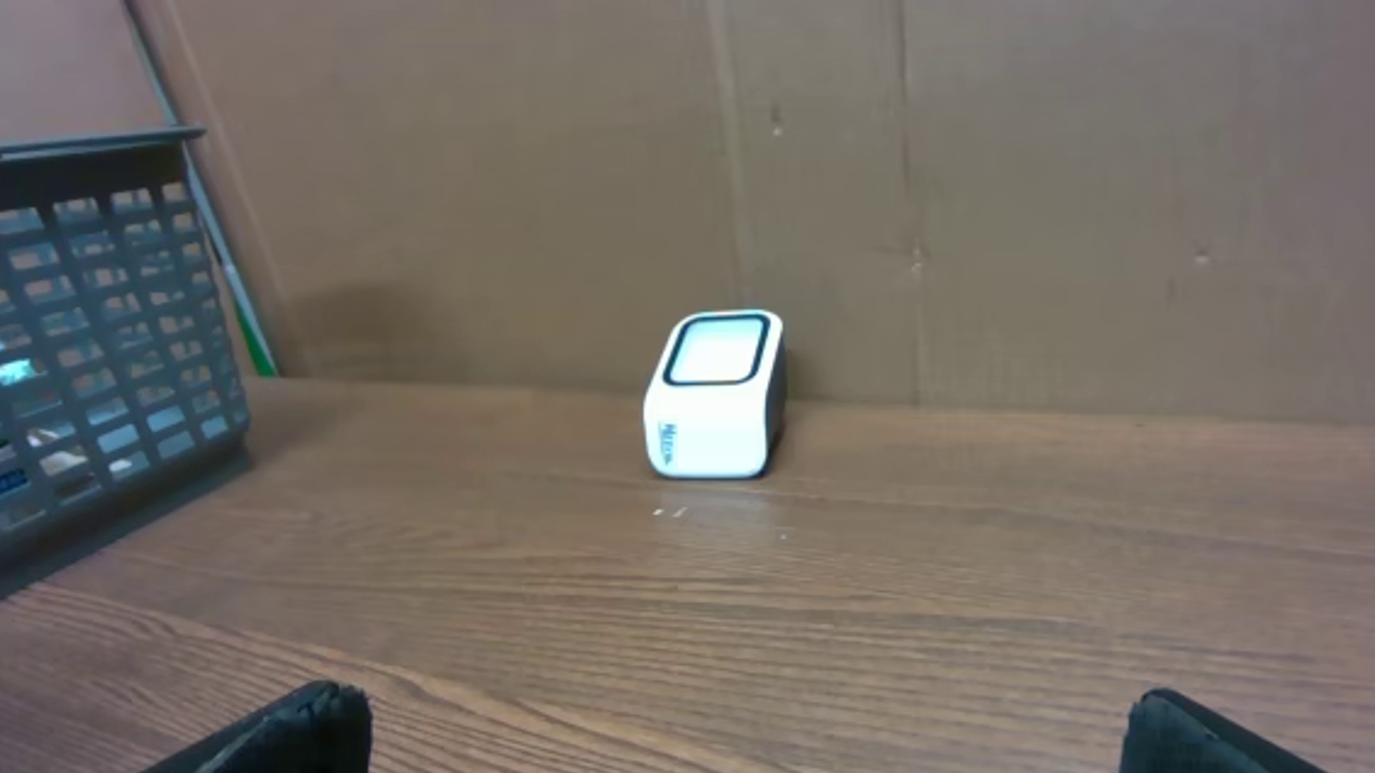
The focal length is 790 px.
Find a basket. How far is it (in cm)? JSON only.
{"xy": [98, 306], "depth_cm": 55.8}
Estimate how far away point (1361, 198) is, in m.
0.473
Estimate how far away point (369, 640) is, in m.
0.443
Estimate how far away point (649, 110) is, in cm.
62.9
